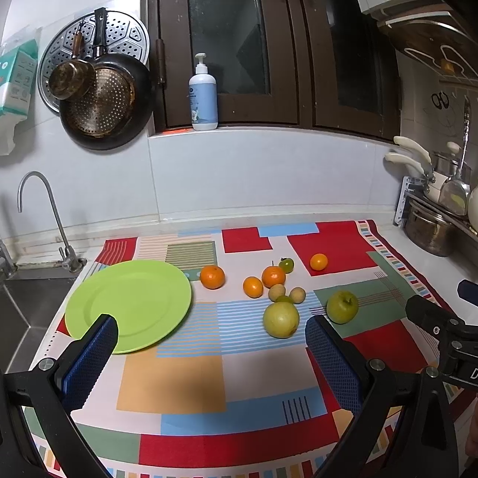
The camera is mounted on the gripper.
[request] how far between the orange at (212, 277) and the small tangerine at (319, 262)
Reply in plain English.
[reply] About 8.0 in.
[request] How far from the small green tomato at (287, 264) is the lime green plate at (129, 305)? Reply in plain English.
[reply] That's roughly 11.2 in.
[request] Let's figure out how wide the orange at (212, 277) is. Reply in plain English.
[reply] 1.7 in or so.
